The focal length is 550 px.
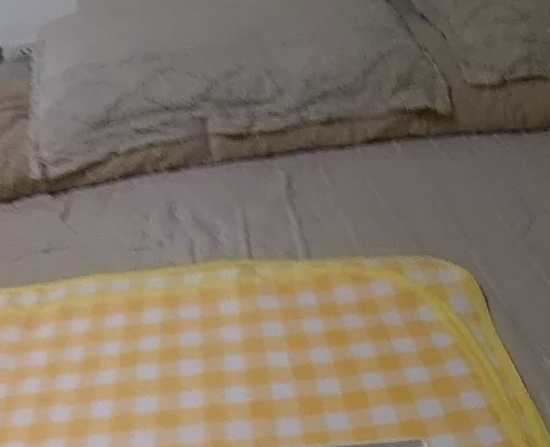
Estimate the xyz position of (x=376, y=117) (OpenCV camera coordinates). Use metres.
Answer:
(0.162, -0.174, 0.867)

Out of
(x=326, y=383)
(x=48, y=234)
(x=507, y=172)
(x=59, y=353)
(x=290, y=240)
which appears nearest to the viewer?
(x=326, y=383)

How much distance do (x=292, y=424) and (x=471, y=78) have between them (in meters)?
0.721

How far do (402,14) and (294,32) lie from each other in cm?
29.4

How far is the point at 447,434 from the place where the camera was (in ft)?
1.253

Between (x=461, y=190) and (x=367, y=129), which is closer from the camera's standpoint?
(x=461, y=190)

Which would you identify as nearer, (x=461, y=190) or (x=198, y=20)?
(x=461, y=190)

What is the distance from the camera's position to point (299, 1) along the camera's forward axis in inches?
38.07

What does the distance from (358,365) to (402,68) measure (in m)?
0.586

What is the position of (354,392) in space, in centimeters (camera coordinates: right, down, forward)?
(6.6, 13.5, 42.8)

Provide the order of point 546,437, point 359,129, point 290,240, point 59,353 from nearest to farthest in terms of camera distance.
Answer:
1. point 546,437
2. point 59,353
3. point 290,240
4. point 359,129

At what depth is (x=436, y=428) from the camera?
388 millimetres

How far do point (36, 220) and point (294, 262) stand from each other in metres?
0.399

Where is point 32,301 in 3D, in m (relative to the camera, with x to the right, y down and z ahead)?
(-0.270, 0.078, 0.564)

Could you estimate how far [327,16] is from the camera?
935mm

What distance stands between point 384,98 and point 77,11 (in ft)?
2.111

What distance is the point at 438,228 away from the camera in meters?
0.646

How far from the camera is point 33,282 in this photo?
1.969 feet

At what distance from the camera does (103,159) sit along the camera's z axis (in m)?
0.817

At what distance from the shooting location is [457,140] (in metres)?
0.878

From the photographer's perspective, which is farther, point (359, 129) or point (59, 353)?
point (359, 129)

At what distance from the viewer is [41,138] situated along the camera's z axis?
0.805m

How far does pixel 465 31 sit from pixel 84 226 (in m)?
0.746
